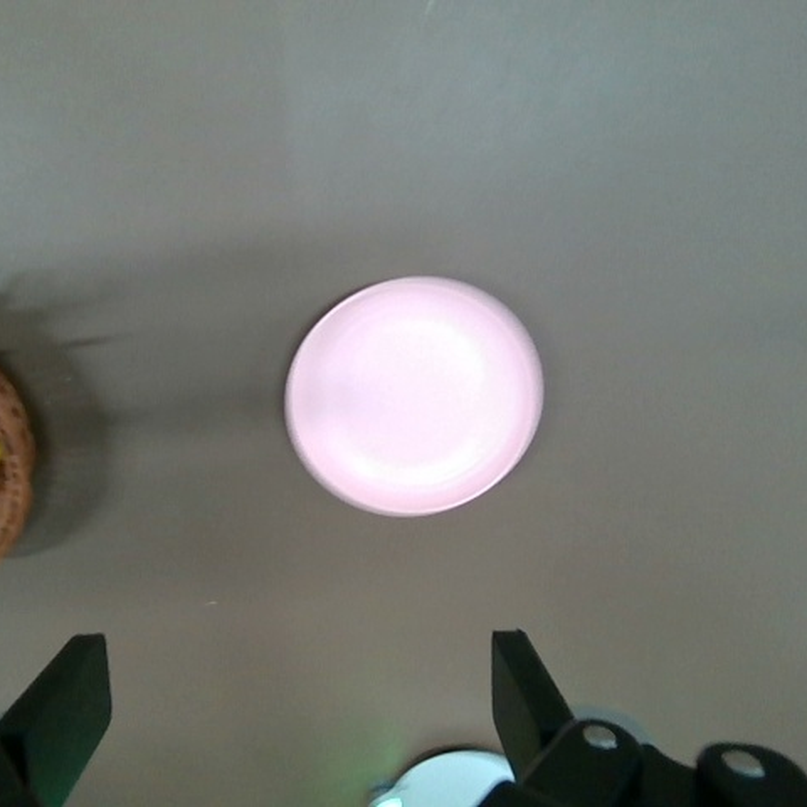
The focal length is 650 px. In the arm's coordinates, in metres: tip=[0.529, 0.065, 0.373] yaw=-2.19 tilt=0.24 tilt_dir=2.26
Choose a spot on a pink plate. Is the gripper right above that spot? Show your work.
Pink plate: at (416, 379)
Spot straight below the gripper: (353, 322)
Error right in the picture ≈ 0.051 m
Error up in the picture ≈ -0.047 m
Picture right, in the arm's axes = (cos(yaw), sin(yaw)) = (cos(-2.19), sin(-2.19)) = (-0.580, -0.814)
Picture up, in the arm's axes = (-sin(yaw), cos(yaw)) = (0.814, -0.580)
Move = error right × picture right + error up × picture up = 0.051 × (-0.580, -0.814) + (-0.047) × (0.814, -0.580) = (-0.068, -0.014) m
New position = tip + move = (0.529, 0.065) + (-0.068, -0.014) = (0.461, 0.051) m
Distance to move = √((-0.068)² + (-0.014)²) = 0.069 m
Lined up (within 0.02 m)? 0.069 ≥ 0.02, so no
